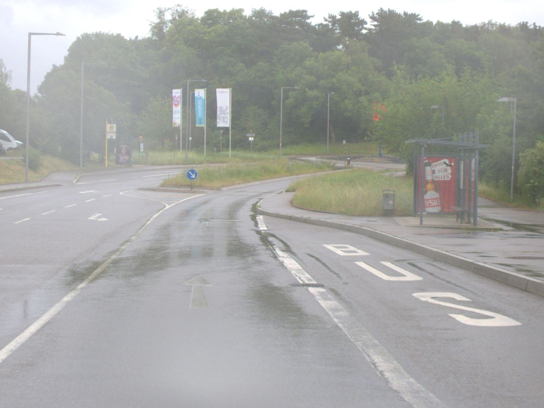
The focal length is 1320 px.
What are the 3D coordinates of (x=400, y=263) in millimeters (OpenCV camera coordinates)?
(1978, 903, 20247)

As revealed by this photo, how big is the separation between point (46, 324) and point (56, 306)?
168cm

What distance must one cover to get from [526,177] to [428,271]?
40.5 meters

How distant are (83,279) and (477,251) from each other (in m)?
7.72

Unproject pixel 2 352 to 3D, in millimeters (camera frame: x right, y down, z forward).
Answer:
(-2125, 1160, 10321)

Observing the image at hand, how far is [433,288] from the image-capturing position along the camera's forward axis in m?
16.1

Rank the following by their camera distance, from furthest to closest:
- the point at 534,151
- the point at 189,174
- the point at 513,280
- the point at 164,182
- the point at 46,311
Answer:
the point at 189,174 > the point at 164,182 > the point at 534,151 > the point at 513,280 > the point at 46,311

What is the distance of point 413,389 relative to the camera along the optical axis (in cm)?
900

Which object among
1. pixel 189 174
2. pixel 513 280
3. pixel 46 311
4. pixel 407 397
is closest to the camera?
pixel 407 397

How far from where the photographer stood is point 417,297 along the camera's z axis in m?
15.3

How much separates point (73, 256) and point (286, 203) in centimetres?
2529

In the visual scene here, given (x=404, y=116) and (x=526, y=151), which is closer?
(x=526, y=151)

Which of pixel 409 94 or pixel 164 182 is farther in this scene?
pixel 409 94

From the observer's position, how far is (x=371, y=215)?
34565 millimetres

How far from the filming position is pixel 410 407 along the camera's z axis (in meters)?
8.23

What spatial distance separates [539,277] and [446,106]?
59.4m

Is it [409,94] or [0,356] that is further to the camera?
[409,94]

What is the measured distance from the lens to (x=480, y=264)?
20.2 metres

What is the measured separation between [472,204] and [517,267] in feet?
62.0

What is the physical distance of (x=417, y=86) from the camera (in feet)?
262

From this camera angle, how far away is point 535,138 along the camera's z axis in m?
57.8

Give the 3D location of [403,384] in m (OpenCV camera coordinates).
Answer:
(0.90, 1.23, 9.06)

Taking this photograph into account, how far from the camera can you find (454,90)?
7800 cm
